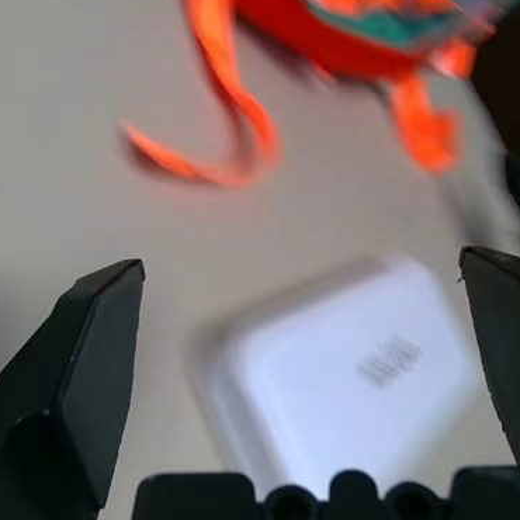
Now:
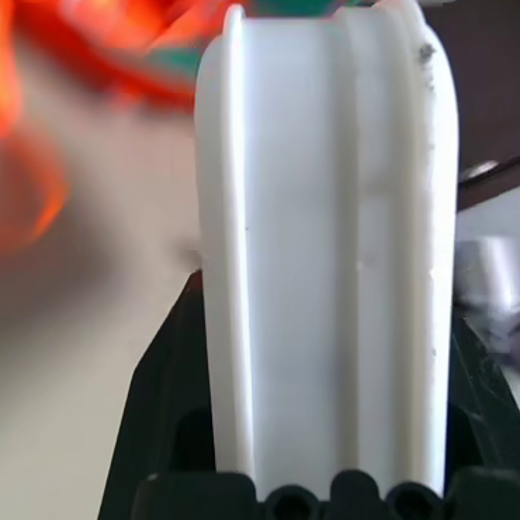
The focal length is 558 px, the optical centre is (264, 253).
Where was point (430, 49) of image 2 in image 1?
moved
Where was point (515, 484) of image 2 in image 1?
on the gripper
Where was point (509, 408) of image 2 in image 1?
on the gripper
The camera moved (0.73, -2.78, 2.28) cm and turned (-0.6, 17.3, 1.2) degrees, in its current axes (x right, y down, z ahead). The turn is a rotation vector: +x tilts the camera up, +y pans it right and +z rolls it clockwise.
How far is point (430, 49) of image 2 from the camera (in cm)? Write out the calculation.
Match in image 1: it moved, so can't triangulate
Estimated depth ≈ 7.0 cm
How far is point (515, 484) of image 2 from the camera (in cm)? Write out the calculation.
Match in image 1: it moves with the camera, so can't triangulate
Estimated depth ≈ 6.4 cm
